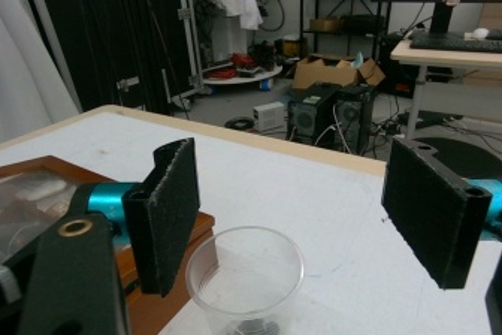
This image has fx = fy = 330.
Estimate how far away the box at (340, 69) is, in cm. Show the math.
Real size ~ 65.9 cm
Edge pixels: (297, 72), (379, 67)
Size in pixels = sqrt((379 - 297)**2 + (72 - 67)**2) = 82 px
Depth = focal length * real size / size in pixels = 330 * 65.9 / 82 = 265.2 cm
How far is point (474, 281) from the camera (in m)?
0.288
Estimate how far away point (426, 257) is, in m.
0.086
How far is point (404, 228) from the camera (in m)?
0.098
